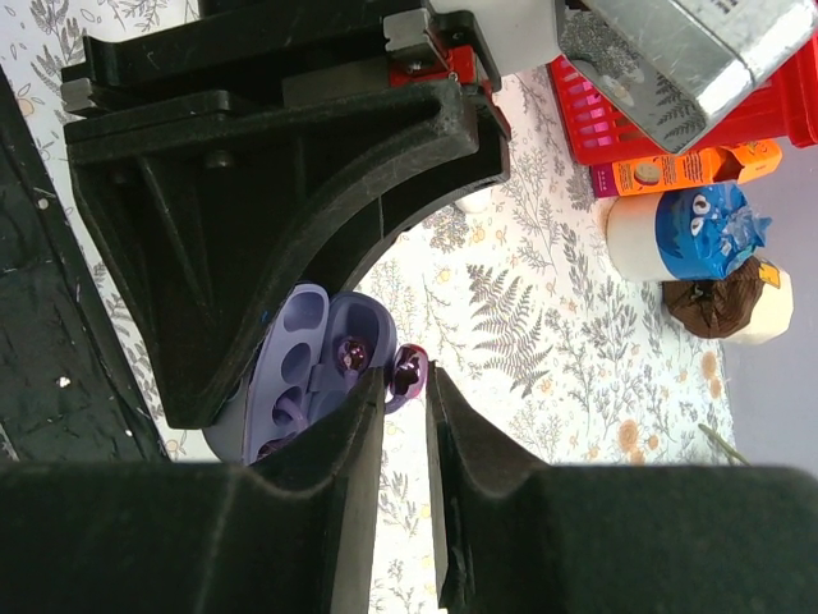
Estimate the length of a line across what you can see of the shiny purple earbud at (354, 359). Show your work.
Real size: about 1.2 cm
Edges: (338, 367), (371, 353)
Apparent size = sqrt((371 - 338)^2 + (367 - 353)^2) = 36 px
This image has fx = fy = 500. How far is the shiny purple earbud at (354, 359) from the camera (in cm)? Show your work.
Depth = focal length * real size / apparent size = 500 * 1.2 / 36 = 16.7 cm
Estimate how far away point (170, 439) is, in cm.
35.2
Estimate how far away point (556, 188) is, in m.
0.55
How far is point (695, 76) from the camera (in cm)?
8.9
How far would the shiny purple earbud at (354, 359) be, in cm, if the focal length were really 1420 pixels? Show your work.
Depth = focal length * real size / apparent size = 1420 * 1.2 / 36 = 47.3 cm
